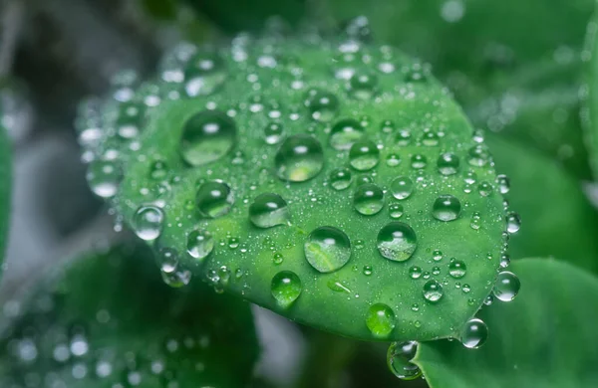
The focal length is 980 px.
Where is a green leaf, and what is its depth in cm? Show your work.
Pixel: (311, 183)
Opposite edges: (84, 114), (499, 246)
Size in the image = √((499 - 84)² + (246 - 114)²) = 435 px
Real size ≈ 2.2 cm
Depth = focal length × real size / size in the image = 980 × 2.2 / 435 = 5.0 cm
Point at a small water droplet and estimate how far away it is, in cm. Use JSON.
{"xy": [327, 249], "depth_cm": 4.6}
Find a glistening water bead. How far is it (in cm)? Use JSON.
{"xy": [207, 137], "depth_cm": 5.3}
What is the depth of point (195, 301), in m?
0.059
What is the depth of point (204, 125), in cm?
5.4
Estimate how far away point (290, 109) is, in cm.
5.5
